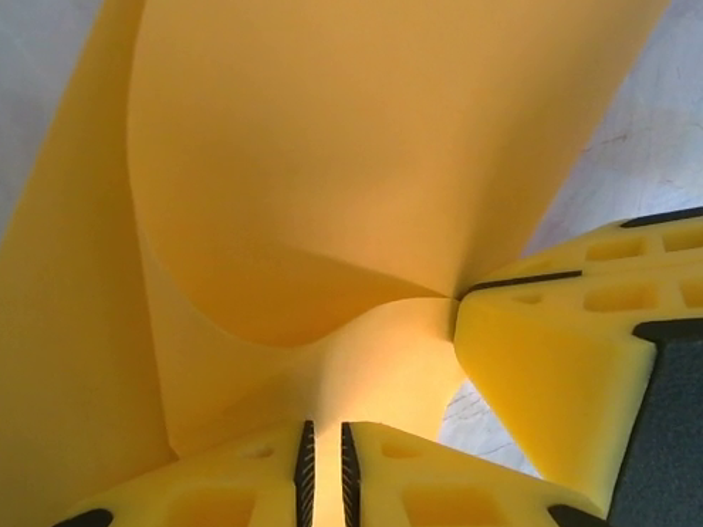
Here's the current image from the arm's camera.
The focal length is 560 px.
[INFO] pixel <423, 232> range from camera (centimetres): 9.4
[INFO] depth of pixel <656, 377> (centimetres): 7.6
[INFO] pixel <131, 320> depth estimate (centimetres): 6.3
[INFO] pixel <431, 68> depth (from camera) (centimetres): 7.8
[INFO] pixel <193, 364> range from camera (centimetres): 7.2
